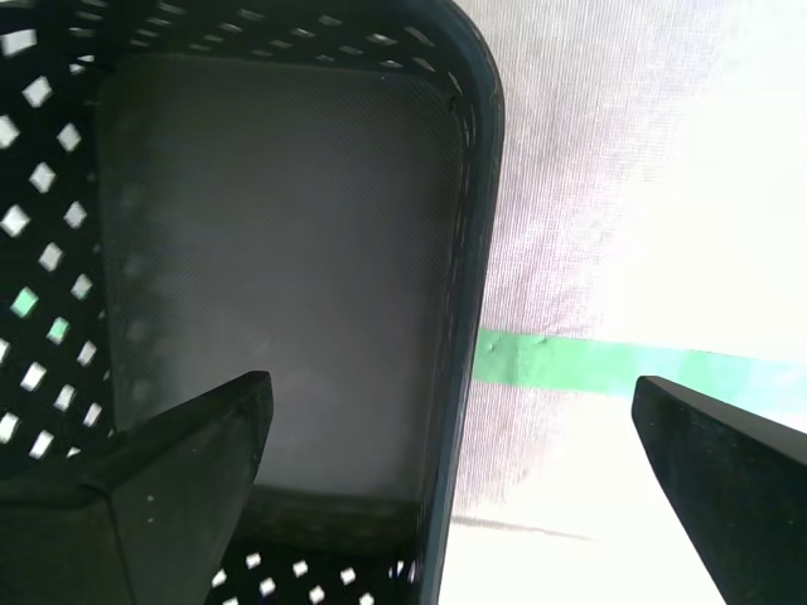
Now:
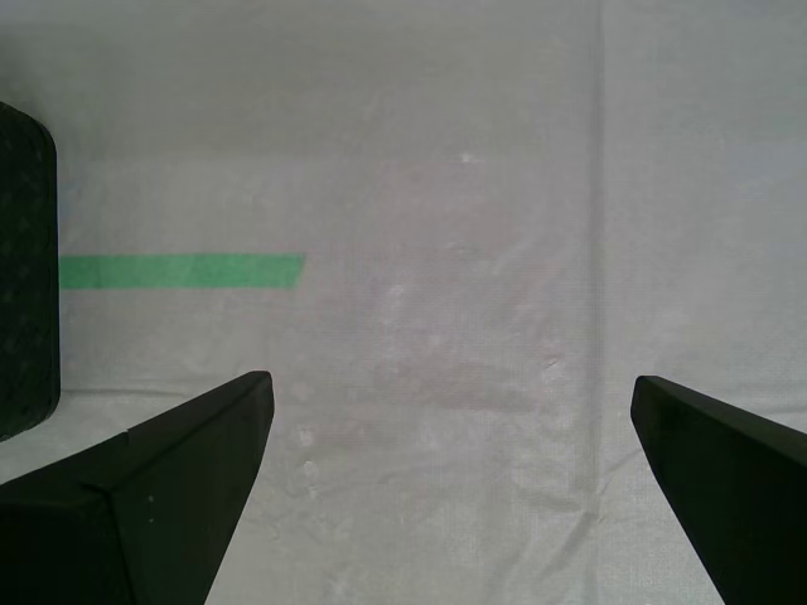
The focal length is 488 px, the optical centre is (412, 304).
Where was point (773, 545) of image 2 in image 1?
on the gripper
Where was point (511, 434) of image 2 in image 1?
out of view
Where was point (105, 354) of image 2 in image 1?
[500, 477]
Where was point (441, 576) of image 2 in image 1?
out of view
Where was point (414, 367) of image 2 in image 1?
out of view
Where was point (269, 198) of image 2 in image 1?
out of view
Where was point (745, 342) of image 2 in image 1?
out of view
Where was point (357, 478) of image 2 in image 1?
out of view
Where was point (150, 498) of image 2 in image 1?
on the gripper
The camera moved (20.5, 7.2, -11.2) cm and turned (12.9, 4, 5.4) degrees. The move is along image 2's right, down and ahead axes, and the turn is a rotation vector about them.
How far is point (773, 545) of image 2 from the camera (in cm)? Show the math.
In image 1: it moves with the camera, so can't triangulate
Depth by eye ≈ 7.0 cm
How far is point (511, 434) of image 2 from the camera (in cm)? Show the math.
In image 1: out of view, so can't triangulate
Depth by eye ≈ 27.5 cm
